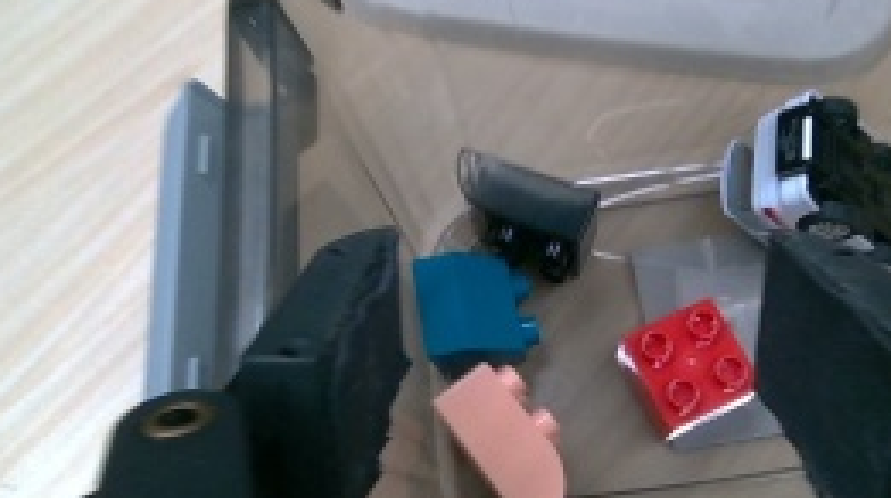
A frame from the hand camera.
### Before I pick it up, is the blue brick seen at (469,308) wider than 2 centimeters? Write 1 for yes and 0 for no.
1

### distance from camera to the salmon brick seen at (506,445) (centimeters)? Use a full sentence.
The salmon brick seen at (506,445) is at a depth of 20.4 centimeters.

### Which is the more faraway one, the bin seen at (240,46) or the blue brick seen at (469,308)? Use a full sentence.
Of the bin seen at (240,46) and the blue brick seen at (469,308), the one sitting further away is the blue brick.

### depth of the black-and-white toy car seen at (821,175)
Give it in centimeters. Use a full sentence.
Along the camera's viewing axis, the black-and-white toy car seen at (821,175) is 21.1 centimeters out.

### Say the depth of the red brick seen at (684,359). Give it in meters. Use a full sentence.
The red brick seen at (684,359) has a depth from the camera of 0.224 meters.

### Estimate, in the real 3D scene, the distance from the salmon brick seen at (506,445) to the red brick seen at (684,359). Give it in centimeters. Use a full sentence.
The segment joining the salmon brick seen at (506,445) and the red brick seen at (684,359) has a length of 6.1 centimeters.

